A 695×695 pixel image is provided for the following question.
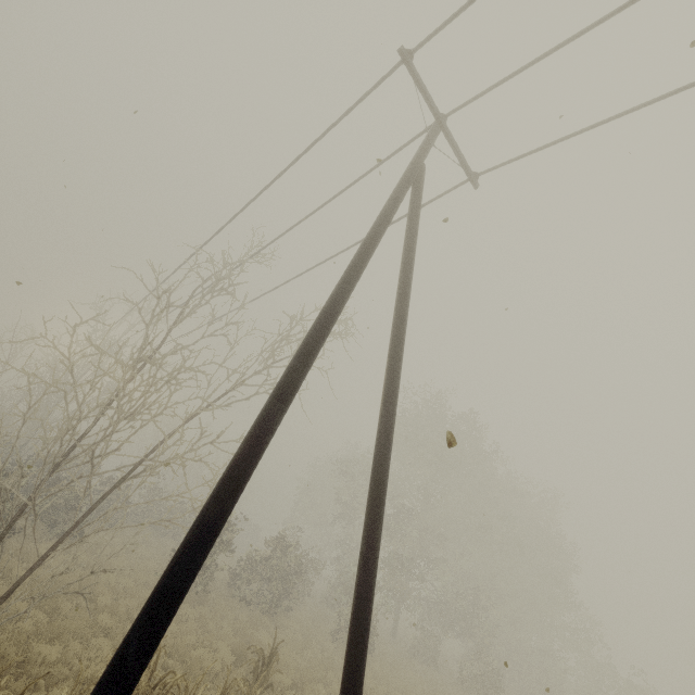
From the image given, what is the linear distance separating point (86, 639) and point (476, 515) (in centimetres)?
2450

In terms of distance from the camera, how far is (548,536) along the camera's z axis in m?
26.7

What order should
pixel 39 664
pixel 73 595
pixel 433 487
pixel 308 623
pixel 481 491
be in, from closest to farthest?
pixel 39 664, pixel 73 595, pixel 308 623, pixel 481 491, pixel 433 487

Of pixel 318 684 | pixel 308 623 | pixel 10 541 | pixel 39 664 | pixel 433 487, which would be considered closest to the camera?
pixel 39 664

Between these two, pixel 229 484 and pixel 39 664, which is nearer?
pixel 229 484

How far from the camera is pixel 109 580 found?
12664 millimetres

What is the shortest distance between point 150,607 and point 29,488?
19.1 meters

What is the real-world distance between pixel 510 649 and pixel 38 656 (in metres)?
30.4

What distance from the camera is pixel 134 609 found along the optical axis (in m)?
11.4

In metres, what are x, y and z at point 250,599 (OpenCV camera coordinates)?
(-4.72, 12.27, 16.89)

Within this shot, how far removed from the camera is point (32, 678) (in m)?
6.92

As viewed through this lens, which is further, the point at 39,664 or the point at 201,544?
the point at 39,664

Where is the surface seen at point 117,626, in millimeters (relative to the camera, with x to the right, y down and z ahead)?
(-6454, 7828, 9766)

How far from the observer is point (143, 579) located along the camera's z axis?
14266 mm

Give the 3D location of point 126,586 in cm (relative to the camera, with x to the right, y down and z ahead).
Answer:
(-833, 903, 1310)

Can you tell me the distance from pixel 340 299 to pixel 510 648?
109ft

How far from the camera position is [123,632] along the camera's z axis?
942cm

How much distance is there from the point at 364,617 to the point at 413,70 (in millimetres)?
8601

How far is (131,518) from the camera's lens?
23.7m

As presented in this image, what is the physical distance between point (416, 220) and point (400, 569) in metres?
22.2

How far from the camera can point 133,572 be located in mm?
14938

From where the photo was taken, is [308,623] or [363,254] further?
[308,623]
